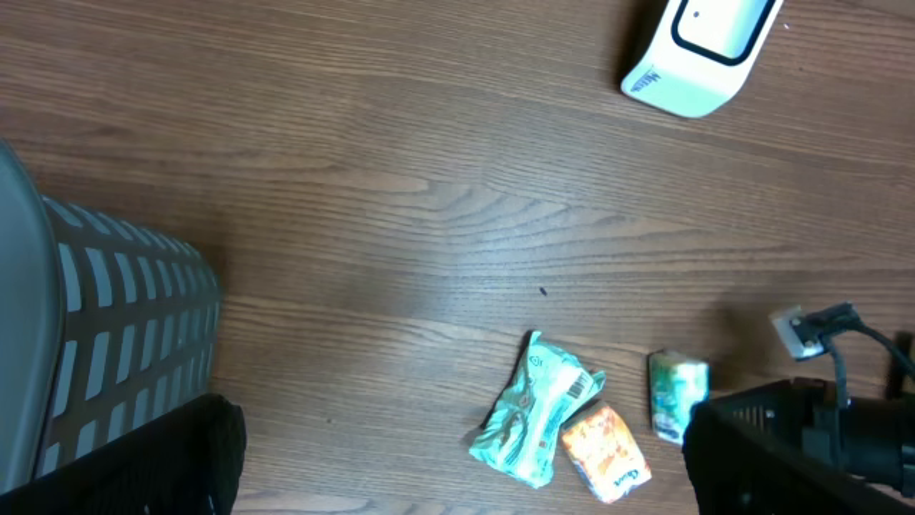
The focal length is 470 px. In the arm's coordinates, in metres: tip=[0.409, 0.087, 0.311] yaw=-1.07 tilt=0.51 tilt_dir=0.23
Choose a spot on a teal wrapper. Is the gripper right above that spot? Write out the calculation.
Teal wrapper: at (554, 385)
Going straight down, the gripper lands at: (405, 307)
Gap right in the picture ≈ 0.126 m
Gap up in the picture ≈ -0.064 m
Picture right, in the arm's axes = (cos(yaw), sin(yaw)) = (cos(-1.07), sin(-1.07)) = (0.480, -0.877)
Picture up, in the arm's axes = (-sin(yaw), cos(yaw)) = (0.877, 0.480)
Move = gap right × picture right + gap up × picture up = 0.126 × (0.480, -0.877) + (-0.064) × (0.877, 0.480) = (0.004, -0.141) m
New position = tip + move = (0.409, 0.087) + (0.004, -0.141) = (0.413, -0.054) m
Distance to move = √(0.004² + (-0.141)²) = 0.141 m
Lined up (within 0.02 m)? 0.141 ≥ 0.02, so no
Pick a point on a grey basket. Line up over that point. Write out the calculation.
Grey basket: at (122, 336)
Going straight down, the gripper lands at: (405, 307)
Gap right in the picture ≈ -0.131 m
Gap up in the picture ≈ 0.000 m
Picture right, in the arm's axes = (cos(yaw), sin(yaw)) = (cos(-1.07), sin(-1.07)) = (0.480, -0.877)
Picture up, in the arm's axes = (-sin(yaw), cos(yaw)) = (0.877, 0.480)
Move = gap right × picture right + gap up × picture up = -0.131 × (0.480, -0.877) + 0.000 × (0.877, 0.480) = (-0.063, 0.115) m
New position = tip + move = (0.409, 0.087) + (-0.063, 0.115) = (0.346, 0.202) m
Distance to move = √((-0.063)² + 0.115²) = 0.131 m
Lined up before moving (within 0.02 m)? 0.131 ≥ 0.02, so no
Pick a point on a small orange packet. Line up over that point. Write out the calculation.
Small orange packet: at (598, 442)
Going straight down, the gripper lands at: (405, 307)
Gap right in the picture ≈ 0.168 m
Gap up in the picture ≈ -0.115 m
Picture right, in the arm's axes = (cos(yaw), sin(yaw)) = (cos(-1.07), sin(-1.07)) = (0.480, -0.877)
Picture up, in the arm's axes = (-sin(yaw), cos(yaw)) = (0.877, 0.480)
Move = gap right × picture right + gap up × picture up = 0.168 × (0.480, -0.877) + (-0.115) × (0.877, 0.480) = (-0.020, -0.203) m
New position = tip + move = (0.409, 0.087) + (-0.020, -0.203) = (0.389, -0.116) m
Distance to move = √((-0.020)² + (-0.203)²) = 0.204 m
Lined up before moving (within 0.02 m)? 0.204 ≥ 0.02, so no
